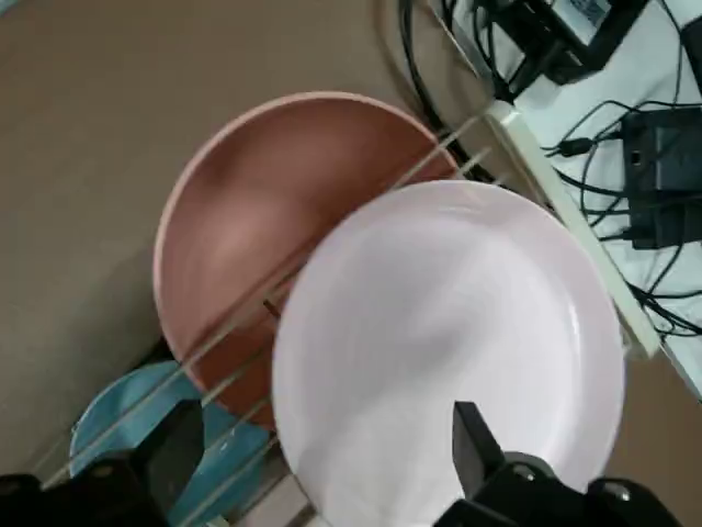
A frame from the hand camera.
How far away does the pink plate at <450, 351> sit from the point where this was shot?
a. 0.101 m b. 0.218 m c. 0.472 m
b. 0.218 m
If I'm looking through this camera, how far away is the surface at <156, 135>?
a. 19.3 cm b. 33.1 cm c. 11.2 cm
b. 33.1 cm
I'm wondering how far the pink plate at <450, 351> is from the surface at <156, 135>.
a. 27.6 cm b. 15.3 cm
a. 27.6 cm
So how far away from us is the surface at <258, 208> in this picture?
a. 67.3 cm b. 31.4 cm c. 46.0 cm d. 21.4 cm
b. 31.4 cm
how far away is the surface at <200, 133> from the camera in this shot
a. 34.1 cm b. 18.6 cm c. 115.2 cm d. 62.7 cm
a. 34.1 cm
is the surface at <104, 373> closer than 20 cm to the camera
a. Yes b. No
b. No
